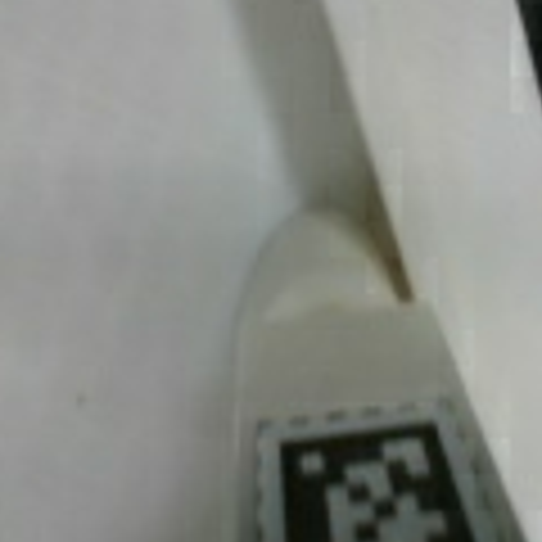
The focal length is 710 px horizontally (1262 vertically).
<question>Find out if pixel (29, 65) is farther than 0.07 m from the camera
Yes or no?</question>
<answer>yes</answer>
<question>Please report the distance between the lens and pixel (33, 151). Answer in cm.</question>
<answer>It's roughly 14.1 cm from the lens.</answer>
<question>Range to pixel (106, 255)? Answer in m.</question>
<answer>0.144 m, roughly.</answer>
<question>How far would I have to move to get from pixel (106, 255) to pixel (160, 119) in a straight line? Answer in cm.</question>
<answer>Just about 1.9 cm.</answer>
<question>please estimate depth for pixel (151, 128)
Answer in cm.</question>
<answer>Close to 14.1 cm.</answer>
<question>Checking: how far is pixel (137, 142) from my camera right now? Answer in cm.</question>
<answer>The camera is 14.1 cm from pixel (137, 142).</answer>
